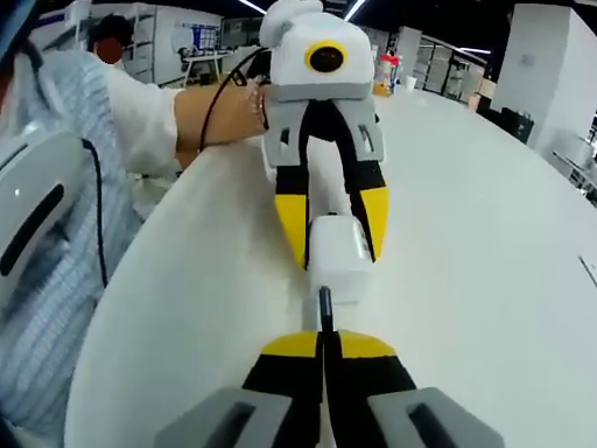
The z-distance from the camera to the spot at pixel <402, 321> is 14.4 centimetres.
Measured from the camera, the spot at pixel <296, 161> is 16.9 centimetres away.
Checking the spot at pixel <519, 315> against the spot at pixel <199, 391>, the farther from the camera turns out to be the spot at pixel <519, 315>.
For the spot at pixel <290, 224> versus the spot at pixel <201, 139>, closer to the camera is the spot at pixel <290, 224>.
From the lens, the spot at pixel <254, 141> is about 34.9 centimetres away.
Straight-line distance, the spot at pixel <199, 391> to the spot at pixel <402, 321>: 13.3 centimetres.
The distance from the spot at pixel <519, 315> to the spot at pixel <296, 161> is 22.9 centimetres.
